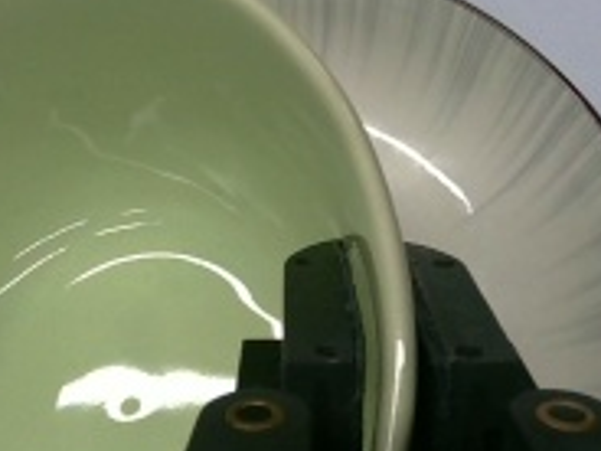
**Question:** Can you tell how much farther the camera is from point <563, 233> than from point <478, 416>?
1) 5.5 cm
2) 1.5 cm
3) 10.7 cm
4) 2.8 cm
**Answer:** 1

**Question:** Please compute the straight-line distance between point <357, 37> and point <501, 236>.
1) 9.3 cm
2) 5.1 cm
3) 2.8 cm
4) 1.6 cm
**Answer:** 2

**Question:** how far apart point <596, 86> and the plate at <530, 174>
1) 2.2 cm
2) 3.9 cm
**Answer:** 2

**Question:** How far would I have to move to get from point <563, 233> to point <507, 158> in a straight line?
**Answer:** 1.8 cm

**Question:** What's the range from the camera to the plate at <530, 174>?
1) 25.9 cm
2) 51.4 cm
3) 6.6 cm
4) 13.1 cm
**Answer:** 4

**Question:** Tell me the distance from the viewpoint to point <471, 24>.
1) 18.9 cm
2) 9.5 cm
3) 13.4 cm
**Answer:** 3

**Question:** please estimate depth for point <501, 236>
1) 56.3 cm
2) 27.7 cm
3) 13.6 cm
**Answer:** 3

